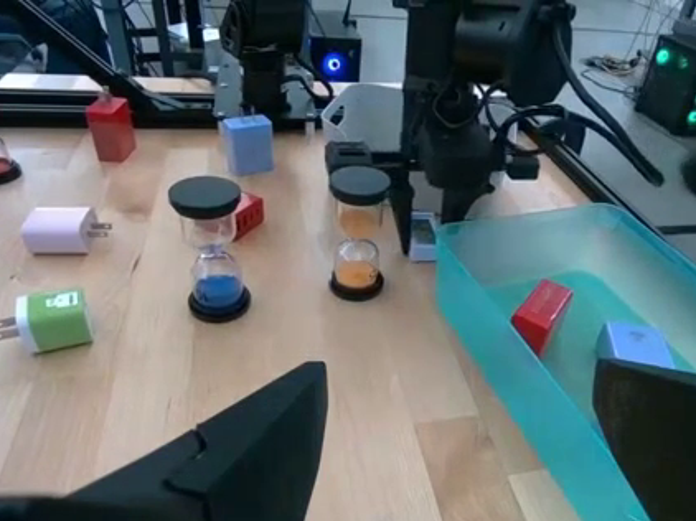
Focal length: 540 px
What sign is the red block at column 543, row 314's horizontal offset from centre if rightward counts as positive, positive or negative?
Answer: Positive.
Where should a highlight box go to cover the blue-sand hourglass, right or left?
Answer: Left.
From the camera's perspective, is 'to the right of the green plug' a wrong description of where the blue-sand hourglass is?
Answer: No.
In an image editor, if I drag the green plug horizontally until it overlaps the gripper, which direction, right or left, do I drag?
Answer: Right.
